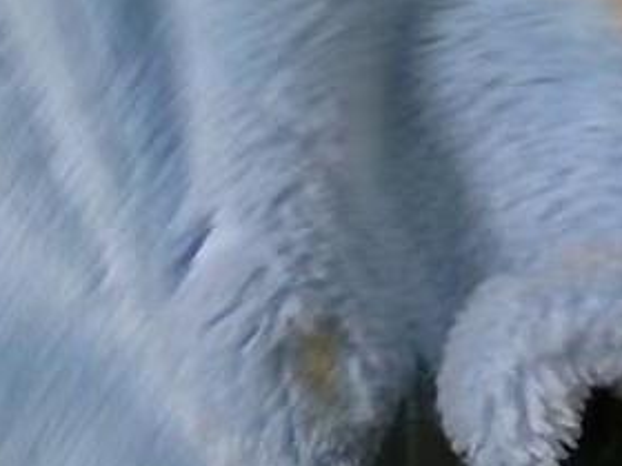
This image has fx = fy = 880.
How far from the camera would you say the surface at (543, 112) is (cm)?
9.8 cm.
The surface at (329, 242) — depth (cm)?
8.8 cm.
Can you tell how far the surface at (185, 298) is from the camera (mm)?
90 mm.
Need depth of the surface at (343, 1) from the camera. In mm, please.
100 mm.
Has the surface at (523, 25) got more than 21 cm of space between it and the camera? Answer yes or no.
No.
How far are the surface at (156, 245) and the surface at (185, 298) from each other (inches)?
0.3 in.
